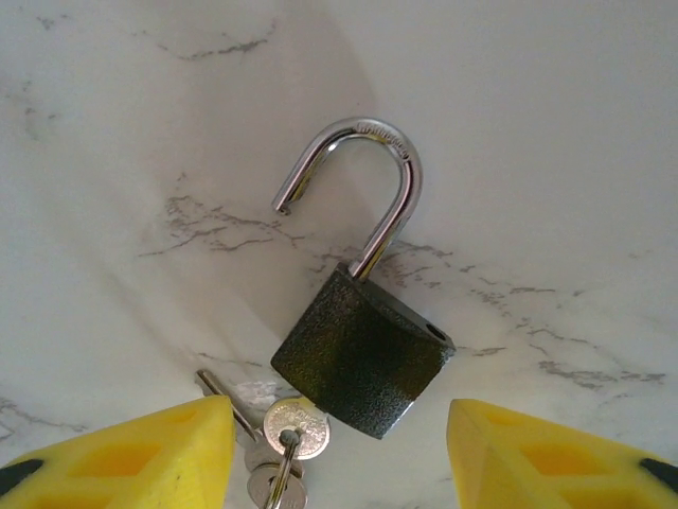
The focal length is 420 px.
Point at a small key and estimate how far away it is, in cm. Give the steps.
Location: (292, 414)
Edge pixels: (263, 428), (329, 428)
Size in pixels = 329 - 263 = 66 px
Physical size ≈ 1.7 cm
Depth = focal length × physical size / size in pixels = 420 × 1.7 / 66 = 10.8 cm
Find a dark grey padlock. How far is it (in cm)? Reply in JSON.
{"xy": [358, 354], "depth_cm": 8.9}
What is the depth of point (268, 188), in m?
0.094
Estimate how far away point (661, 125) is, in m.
0.086
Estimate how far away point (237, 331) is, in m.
0.104
